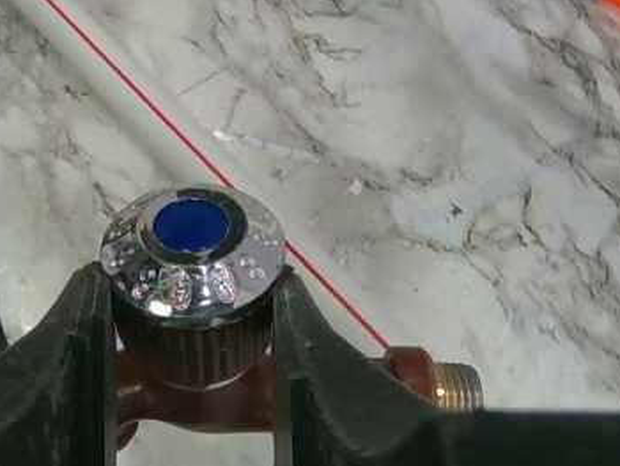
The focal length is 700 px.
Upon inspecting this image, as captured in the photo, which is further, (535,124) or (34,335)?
(535,124)

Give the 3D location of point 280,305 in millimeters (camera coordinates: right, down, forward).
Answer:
(-6, 13, 127)

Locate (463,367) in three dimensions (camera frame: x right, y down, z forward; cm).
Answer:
(3.8, 3.4, 18.3)

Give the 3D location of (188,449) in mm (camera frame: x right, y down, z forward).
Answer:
(-51, 91, 292)

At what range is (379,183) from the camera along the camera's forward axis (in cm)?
33.5

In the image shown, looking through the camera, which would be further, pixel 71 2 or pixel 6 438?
pixel 71 2

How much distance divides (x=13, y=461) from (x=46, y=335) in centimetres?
3.6

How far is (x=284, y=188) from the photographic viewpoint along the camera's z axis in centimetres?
33.3

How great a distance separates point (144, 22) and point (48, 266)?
143 mm

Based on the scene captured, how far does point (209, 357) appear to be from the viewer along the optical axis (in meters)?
0.140

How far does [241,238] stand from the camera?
140 mm

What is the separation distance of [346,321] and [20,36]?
0.776 feet

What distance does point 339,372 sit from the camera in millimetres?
92

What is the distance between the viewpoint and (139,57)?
1.170 feet

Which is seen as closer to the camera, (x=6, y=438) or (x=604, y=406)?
(x=6, y=438)

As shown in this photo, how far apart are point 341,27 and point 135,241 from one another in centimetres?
25.8

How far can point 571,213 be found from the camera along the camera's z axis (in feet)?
1.089

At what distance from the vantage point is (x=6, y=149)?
0.338m

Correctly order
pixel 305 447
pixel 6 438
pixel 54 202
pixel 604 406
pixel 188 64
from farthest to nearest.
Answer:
1. pixel 188 64
2. pixel 54 202
3. pixel 604 406
4. pixel 305 447
5. pixel 6 438

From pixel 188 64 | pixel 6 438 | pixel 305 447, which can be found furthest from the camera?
pixel 188 64

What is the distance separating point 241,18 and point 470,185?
14.7cm

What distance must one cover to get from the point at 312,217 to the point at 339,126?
1.96 inches

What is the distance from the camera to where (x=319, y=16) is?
1.205 ft
